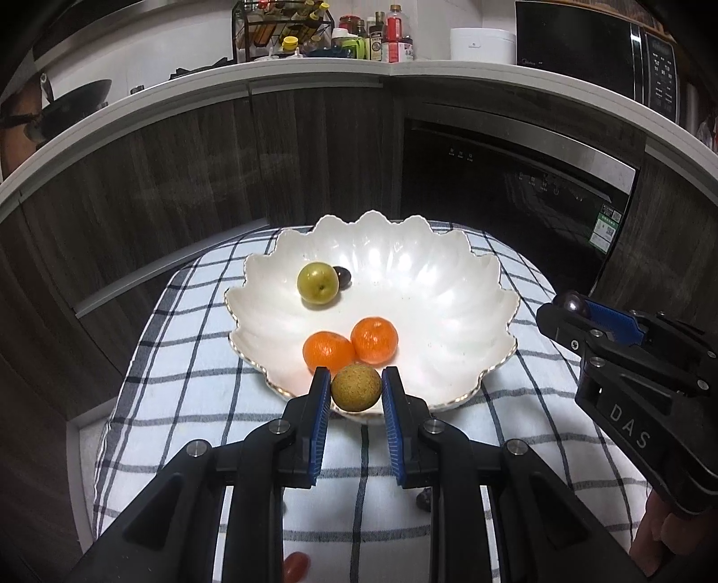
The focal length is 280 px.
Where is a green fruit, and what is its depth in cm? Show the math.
Position in the image: (317, 282)
Edges: (297, 283), (339, 283)
Span in pixels = 339 - 297 = 42 px
Physical span ≈ 4.6 cm
Depth = focal length * physical span / span in pixels = 280 * 4.6 / 42 = 30.7 cm
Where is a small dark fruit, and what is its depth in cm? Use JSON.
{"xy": [345, 276], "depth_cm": 33.6}
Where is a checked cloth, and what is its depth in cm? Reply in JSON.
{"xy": [360, 527], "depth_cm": 15.4}
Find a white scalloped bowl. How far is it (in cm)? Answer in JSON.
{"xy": [442, 296], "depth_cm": 32.5}
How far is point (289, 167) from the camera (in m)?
0.60
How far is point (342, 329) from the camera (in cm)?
29.6
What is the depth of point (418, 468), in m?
0.06
